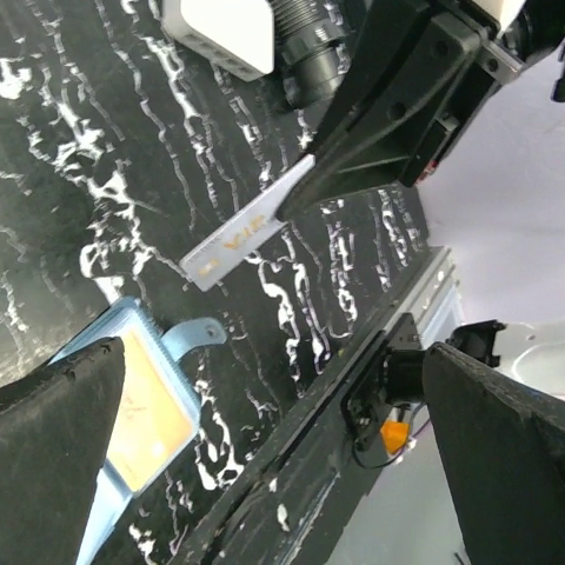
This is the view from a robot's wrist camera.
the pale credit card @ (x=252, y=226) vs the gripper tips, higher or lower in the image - higher
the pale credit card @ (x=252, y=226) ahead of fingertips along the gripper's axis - 115 mm
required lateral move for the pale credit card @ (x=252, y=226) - left
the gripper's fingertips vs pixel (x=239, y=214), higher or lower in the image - lower
